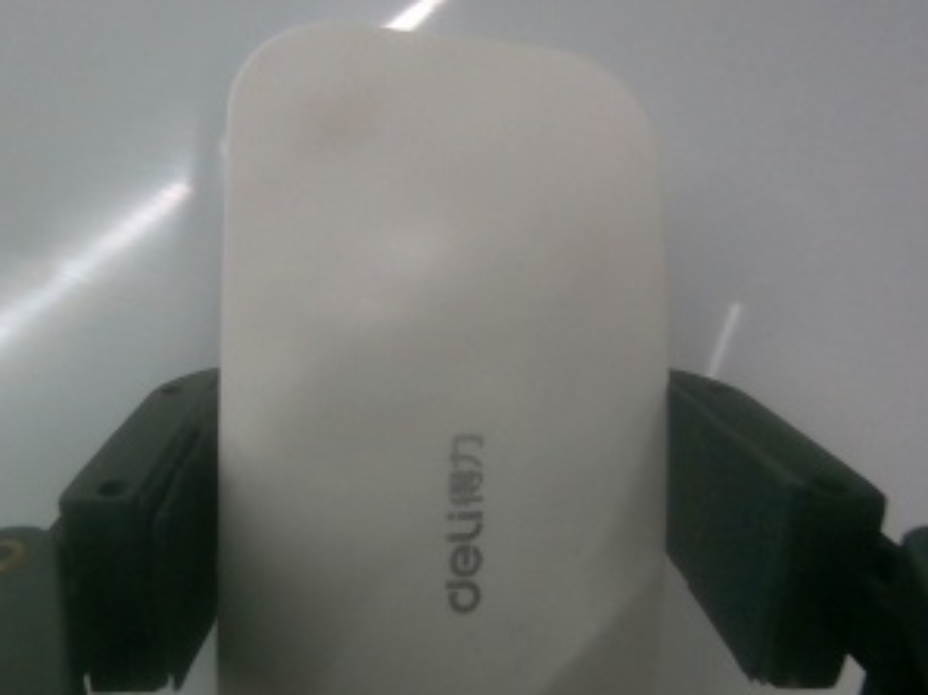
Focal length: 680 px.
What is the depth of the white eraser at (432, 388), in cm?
9.4
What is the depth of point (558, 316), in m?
0.093
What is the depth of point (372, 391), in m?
0.088
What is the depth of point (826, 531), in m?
0.069
